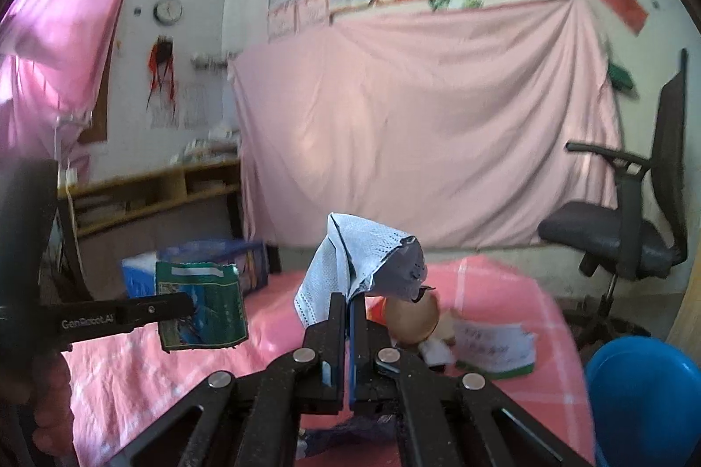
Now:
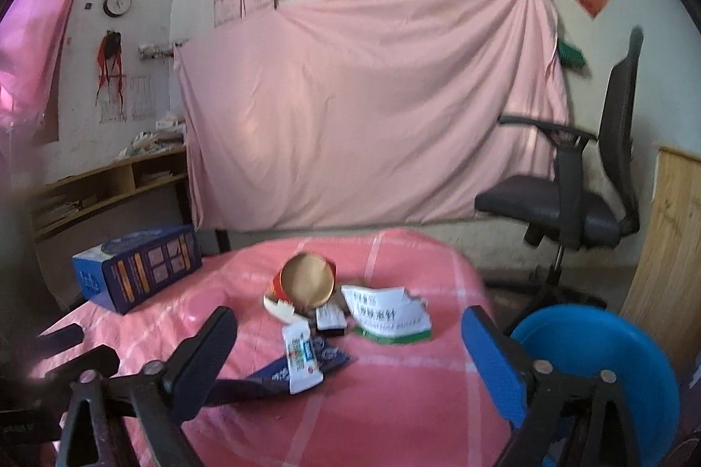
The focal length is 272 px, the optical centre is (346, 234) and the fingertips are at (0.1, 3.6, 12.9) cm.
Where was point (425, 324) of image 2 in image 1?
[531, 359]
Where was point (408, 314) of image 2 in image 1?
[519, 350]
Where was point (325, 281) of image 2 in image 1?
[428, 311]
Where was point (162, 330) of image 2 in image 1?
[231, 357]
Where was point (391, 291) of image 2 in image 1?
[507, 327]
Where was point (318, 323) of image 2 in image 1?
[426, 358]
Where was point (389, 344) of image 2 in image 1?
[496, 379]
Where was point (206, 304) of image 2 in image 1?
[289, 332]
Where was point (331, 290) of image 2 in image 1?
[435, 324]
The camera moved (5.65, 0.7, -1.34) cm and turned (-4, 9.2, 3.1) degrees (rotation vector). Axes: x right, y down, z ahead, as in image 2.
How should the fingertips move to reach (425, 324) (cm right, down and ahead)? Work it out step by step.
In image 1: (531, 359)
Lens distortion: too large to triangulate
Depth by eye ≈ 19.2 cm
Right of the camera ≈ 6.0 cm
Down from the camera ≈ 6.8 cm
Offset = (right, down, depth) - fingertips = (6.0, 6.8, 19.2) - (0.1, 3.6, 12.9) = (5.9, 3.2, 6.3) cm
Is that point where the fingertips would close? no
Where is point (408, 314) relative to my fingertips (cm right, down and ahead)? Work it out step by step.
In image 1: (519, 350)
Lens distortion: too large to triangulate
Depth by eye ≈ 19.1 cm
Right of the camera ≈ 4.6 cm
Down from the camera ≈ 5.9 cm
Offset = (right, down, depth) - fingertips = (4.6, 5.9, 19.1) - (0.1, 3.6, 12.9) = (4.5, 2.3, 6.2) cm
Is that point where the fingertips would close? no
